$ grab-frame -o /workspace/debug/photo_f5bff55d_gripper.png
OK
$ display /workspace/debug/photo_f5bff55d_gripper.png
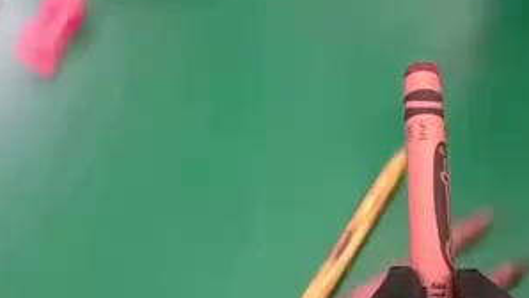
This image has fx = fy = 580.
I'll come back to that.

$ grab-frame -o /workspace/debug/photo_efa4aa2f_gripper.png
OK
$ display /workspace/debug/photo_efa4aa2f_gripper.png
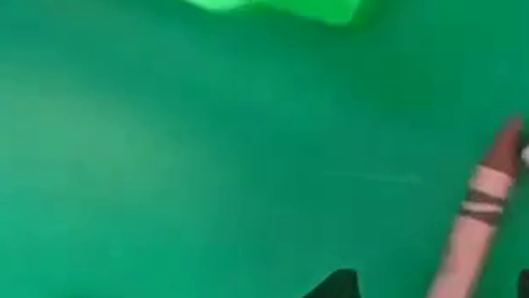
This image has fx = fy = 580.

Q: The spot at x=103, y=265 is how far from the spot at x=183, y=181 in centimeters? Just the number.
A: 3.8
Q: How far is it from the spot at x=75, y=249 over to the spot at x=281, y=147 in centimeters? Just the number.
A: 7.8
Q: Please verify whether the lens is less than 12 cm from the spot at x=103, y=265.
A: Nope.
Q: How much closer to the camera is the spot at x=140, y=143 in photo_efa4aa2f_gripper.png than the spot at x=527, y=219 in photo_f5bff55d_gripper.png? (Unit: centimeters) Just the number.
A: 4.9
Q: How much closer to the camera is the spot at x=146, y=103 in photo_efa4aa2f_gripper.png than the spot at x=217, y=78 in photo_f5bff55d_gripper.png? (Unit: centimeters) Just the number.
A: 16.4
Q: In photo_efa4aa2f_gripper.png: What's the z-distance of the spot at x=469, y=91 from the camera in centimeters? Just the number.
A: 13.5
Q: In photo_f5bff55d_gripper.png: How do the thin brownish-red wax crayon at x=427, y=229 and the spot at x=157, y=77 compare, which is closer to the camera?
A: thin brownish-red wax crayon at x=427, y=229
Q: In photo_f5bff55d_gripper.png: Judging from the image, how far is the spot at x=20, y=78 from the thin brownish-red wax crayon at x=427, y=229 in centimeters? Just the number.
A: 33.1
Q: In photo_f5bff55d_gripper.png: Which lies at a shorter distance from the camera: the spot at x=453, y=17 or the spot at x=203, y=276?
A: spot at x=203, y=276
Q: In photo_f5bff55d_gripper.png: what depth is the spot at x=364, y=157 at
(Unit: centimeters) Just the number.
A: 28.1
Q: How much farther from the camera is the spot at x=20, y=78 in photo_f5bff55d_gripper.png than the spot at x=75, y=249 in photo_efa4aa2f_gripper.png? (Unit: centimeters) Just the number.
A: 18.6
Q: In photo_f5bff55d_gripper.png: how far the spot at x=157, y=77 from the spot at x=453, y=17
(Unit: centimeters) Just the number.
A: 18.1
